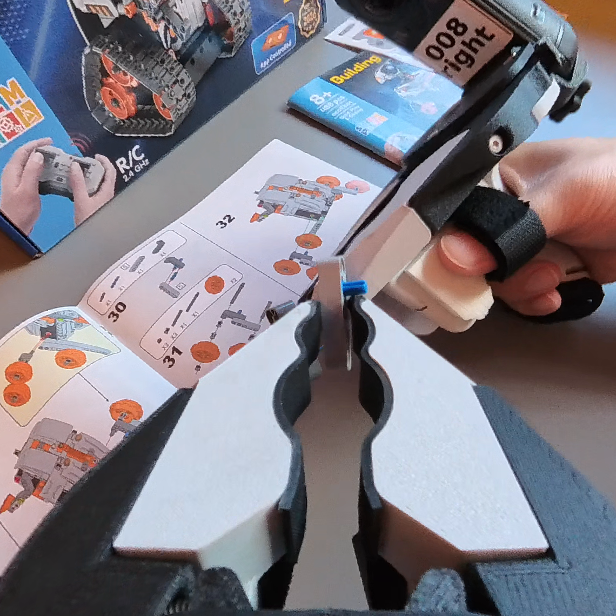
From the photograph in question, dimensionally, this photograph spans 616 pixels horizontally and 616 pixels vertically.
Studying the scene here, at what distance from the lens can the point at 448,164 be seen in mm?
149

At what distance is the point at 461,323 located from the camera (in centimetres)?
16.9

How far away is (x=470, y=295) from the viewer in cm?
16.7

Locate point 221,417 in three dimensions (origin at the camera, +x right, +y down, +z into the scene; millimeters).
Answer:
(-17, 23, 88)

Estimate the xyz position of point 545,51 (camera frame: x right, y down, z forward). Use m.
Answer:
(0.094, -0.099, 0.173)

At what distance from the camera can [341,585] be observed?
174mm

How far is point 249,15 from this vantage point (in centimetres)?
34.7

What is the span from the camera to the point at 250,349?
0.109 meters

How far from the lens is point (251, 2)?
0.343 metres

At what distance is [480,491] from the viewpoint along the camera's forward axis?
0.222ft

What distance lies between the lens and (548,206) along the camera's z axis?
165mm

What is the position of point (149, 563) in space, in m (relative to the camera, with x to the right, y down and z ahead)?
(-0.023, 0.037, 0.062)
